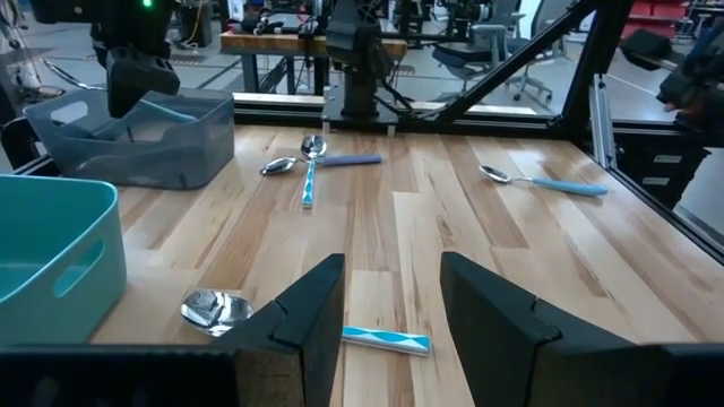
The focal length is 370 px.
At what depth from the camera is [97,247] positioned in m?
0.25

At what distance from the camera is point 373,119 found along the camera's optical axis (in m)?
0.60

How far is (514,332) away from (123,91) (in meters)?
0.46

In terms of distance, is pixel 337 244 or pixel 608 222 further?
pixel 608 222

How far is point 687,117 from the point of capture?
62.1 cm

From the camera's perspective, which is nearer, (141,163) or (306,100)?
(141,163)

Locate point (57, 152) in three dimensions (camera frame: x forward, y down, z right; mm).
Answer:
(409, -62, -347)

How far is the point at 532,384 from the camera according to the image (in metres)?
0.06

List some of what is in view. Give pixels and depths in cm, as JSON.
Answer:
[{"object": "light blue handle", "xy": [180, 114], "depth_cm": 53.6}, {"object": "blue-handled spoon", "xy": [384, 340], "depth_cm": 25.3}]

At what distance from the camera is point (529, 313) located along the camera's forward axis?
6.8 cm

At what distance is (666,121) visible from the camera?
649 millimetres

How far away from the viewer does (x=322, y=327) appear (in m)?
0.07

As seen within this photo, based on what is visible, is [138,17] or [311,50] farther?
[311,50]

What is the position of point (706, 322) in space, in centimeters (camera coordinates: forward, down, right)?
(28.9, 9.2, 27.3)

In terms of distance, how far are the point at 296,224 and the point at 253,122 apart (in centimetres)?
31.0

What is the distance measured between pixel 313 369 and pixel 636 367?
1.86 inches

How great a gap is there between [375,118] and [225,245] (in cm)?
35.0

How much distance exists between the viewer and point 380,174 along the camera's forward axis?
48.3cm
